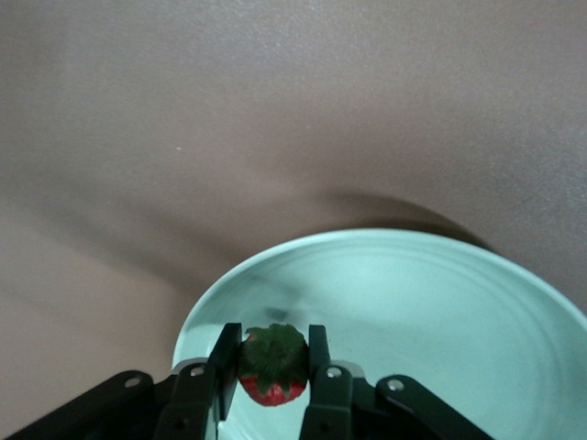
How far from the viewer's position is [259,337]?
0.141 metres

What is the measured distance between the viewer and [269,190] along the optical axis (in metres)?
0.160

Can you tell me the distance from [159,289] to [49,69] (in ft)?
0.382

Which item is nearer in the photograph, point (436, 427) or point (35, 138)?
point (436, 427)

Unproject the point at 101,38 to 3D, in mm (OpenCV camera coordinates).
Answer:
(-83, -79, 150)

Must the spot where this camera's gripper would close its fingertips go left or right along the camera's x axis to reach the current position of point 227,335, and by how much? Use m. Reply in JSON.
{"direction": "left", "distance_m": 0.018}

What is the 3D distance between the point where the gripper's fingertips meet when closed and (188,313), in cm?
5.8

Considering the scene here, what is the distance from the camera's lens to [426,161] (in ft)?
0.471

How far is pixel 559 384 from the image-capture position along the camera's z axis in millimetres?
156

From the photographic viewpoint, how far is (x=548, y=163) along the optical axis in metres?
0.135

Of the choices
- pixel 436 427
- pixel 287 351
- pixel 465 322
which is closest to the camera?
pixel 436 427

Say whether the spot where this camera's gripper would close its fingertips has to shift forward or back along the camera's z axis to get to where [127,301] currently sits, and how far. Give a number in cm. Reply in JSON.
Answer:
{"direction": "forward", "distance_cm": 3.5}

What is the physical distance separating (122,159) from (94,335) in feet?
0.377

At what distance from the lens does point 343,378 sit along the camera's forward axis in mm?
115

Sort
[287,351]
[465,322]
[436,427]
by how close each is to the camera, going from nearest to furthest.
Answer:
[436,427]
[287,351]
[465,322]

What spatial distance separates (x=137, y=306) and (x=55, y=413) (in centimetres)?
10.7

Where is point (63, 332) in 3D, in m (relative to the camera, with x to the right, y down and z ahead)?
(-0.144, 0.067, 0.218)

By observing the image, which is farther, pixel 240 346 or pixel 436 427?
pixel 240 346

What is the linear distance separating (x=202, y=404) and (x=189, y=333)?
0.255 ft

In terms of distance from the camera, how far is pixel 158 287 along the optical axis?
0.628ft

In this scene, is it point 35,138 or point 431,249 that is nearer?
point 431,249

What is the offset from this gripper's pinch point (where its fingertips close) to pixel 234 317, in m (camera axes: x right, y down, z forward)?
(-0.020, -0.017, 0.007)

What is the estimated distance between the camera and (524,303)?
0.476 feet

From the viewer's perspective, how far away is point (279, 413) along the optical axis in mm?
199

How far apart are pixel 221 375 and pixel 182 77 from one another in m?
0.120

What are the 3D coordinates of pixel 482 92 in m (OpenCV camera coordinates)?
(0.069, -0.049, 0.131)

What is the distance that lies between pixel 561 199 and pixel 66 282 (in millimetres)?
249
